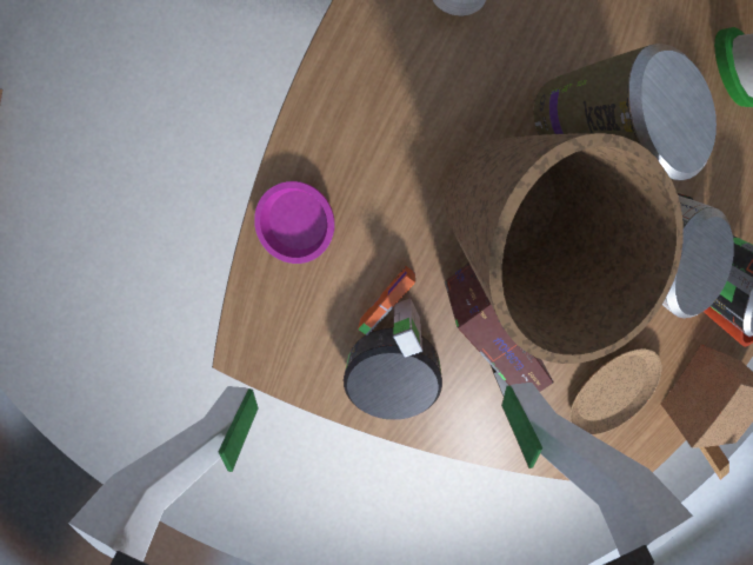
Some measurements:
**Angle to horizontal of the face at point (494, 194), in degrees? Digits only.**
90

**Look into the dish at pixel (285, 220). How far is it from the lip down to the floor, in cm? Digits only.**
1

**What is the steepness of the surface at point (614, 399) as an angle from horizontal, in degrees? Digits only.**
0

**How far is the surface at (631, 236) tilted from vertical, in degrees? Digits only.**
0

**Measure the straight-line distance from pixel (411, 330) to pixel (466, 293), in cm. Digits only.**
5

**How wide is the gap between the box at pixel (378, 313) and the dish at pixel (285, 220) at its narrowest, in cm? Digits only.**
6

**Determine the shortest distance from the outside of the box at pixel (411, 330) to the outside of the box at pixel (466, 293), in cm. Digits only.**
3

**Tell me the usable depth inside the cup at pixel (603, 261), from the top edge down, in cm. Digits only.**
13

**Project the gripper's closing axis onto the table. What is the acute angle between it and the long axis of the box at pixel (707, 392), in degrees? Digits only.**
16

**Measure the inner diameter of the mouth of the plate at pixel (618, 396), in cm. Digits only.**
13

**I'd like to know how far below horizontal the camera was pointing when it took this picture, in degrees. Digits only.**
66

